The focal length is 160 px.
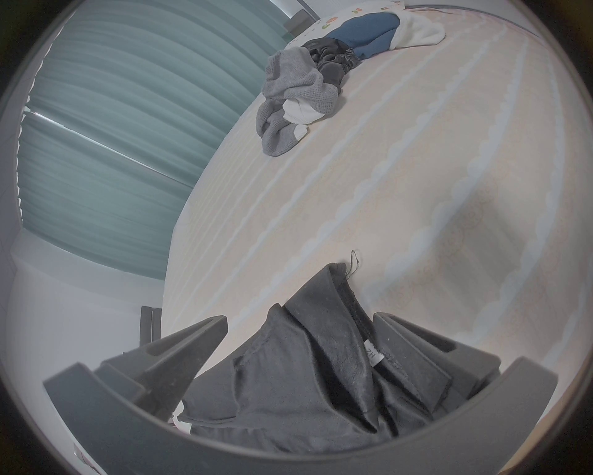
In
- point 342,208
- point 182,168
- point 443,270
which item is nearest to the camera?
point 443,270

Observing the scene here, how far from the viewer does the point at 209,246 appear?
396 millimetres

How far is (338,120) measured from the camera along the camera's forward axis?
0.215 meters

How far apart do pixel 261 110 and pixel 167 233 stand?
191.8 centimetres

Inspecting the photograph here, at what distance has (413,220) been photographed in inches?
4.61

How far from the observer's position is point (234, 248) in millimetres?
297

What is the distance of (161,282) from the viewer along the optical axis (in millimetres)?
2039

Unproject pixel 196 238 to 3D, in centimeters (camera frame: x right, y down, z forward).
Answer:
(-36.0, 0.4, 52.4)

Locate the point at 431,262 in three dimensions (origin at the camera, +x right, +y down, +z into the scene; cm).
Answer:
(10.3, 1.9, 9.9)

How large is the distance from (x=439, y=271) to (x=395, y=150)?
0.417 ft

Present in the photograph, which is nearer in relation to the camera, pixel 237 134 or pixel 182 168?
pixel 237 134

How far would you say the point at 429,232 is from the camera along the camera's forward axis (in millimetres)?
106

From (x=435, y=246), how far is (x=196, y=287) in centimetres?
49.7

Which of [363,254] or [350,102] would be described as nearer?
[363,254]

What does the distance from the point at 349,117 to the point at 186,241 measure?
30.30 inches

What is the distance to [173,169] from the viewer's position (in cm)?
115.0

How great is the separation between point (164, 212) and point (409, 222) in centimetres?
196.5

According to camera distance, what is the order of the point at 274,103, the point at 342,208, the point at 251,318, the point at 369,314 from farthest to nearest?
the point at 274,103 > the point at 251,318 > the point at 342,208 > the point at 369,314

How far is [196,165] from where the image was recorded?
4.010ft

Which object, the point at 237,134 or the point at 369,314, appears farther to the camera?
the point at 237,134

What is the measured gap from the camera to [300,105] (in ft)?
0.790

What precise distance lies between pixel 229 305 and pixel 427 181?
32.0cm

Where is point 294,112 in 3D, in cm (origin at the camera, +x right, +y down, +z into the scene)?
(-0.3, -23.7, 25.7)
